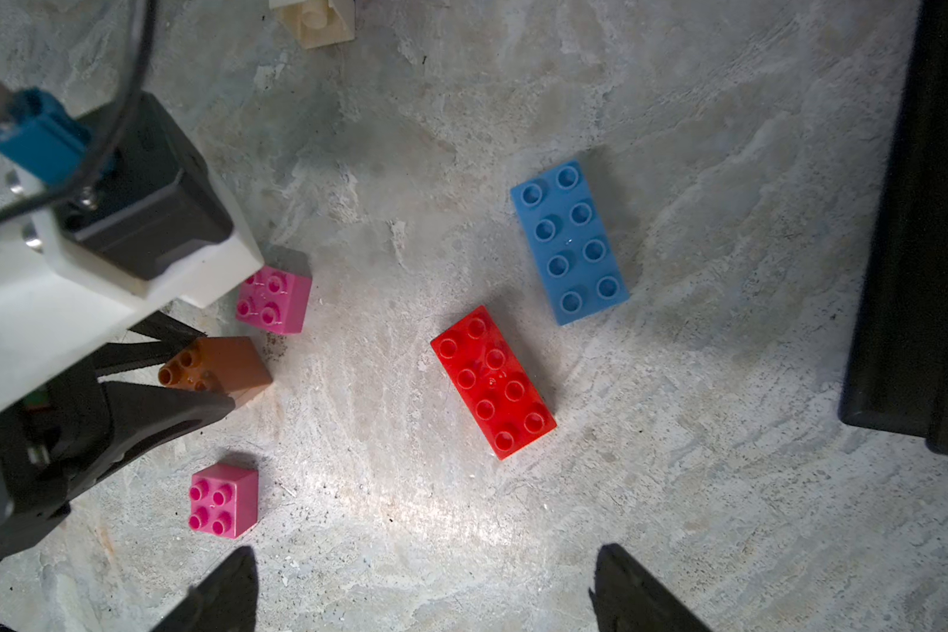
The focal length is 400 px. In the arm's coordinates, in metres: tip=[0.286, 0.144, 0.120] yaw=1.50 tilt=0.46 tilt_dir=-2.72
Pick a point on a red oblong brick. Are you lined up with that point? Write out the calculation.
Red oblong brick: at (493, 384)
Spot straight below the gripper: (473, 430)
Error right in the image ~ 0.011 m
Error up in the image ~ 0.027 m
Image right, in the arm's axes = (cos(yaw), sin(yaw)) = (cos(1.50), sin(1.50)) = (0.071, 0.997)
Image up, in the arm's axes = (-sin(yaw), cos(yaw)) = (-0.997, 0.071)
Move = error right * image right + error up * image up = 0.011 * (0.071, 0.997) + 0.027 * (-0.997, 0.071) = (-0.026, 0.013) m
New position = tip + move = (0.286, 0.144) + (-0.026, 0.013) = (0.260, 0.157) m
Length of the move = sqrt((-0.026)**2 + 0.013**2) = 0.029 m
Lined up (within 0.02 m)? 0.029 >= 0.02, so no
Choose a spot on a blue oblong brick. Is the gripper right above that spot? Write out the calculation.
Blue oblong brick: at (569, 243)
Spot straight below the gripper: (473, 430)
Error right in the image ~ 0.043 m
Error up in the image ~ 0.085 m
Image right, in the arm's axes = (cos(yaw), sin(yaw)) = (cos(1.50), sin(1.50)) = (0.071, 0.997)
Image up, in the arm's axes = (-sin(yaw), cos(yaw)) = (-0.997, 0.071)
Move = error right * image right + error up * image up = 0.043 * (0.071, 0.997) + 0.085 * (-0.997, 0.071) = (-0.082, 0.049) m
New position = tip + move = (0.286, 0.144) + (-0.082, 0.049) = (0.204, 0.193) m
Length of the move = sqrt((-0.082)**2 + 0.049**2) = 0.096 m
Lined up (within 0.02 m)? 0.096 >= 0.02, so no
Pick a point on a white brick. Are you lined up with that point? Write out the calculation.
White brick: at (317, 17)
Spot straight below the gripper: (473, 430)
Error right in the image ~ -0.078 m
Error up in the image ~ 0.194 m
Image right, in the arm's axes = (cos(yaw), sin(yaw)) = (cos(1.50), sin(1.50)) = (0.071, 0.997)
Image up, in the arm's axes = (-sin(yaw), cos(yaw)) = (-0.997, 0.071)
Move = error right * image right + error up * image up = -0.078 * (0.071, 0.997) + 0.194 * (-0.997, 0.071) = (-0.199, -0.064) m
New position = tip + move = (0.286, 0.144) + (-0.199, -0.064) = (0.087, 0.080) m
Length of the move = sqrt((-0.199)**2 + (-0.064)**2) = 0.209 m
Lined up (within 0.02 m)? 0.209 >= 0.02, so no
